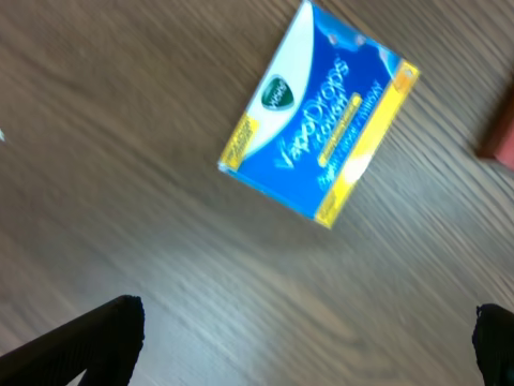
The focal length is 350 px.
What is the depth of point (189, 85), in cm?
23.2
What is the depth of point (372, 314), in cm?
26.0
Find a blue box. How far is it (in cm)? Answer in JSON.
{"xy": [335, 85], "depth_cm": 20.7}
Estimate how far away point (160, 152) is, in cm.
23.9
